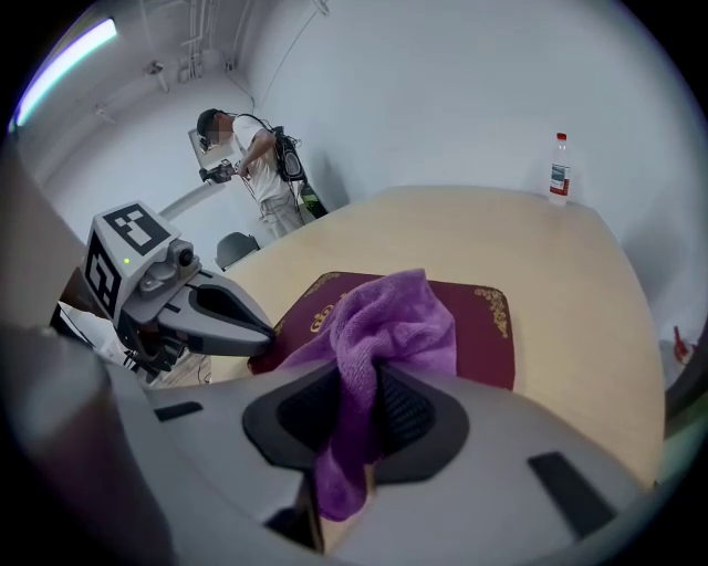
nearer the camera? the point at [472, 285] or the point at [368, 355]
Format: JSON
Answer: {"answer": "point at [368, 355]"}
nearer the camera? the point at [410, 255] or the point at [310, 227]
Format: JSON
Answer: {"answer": "point at [410, 255]"}
nearer the camera? the point at [468, 224] or the point at [345, 293]
Format: JSON
Answer: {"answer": "point at [345, 293]"}
How far away does the point at [328, 138] sit from the point where this was shot in inches? Format: JSON
Answer: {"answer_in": 41.8}
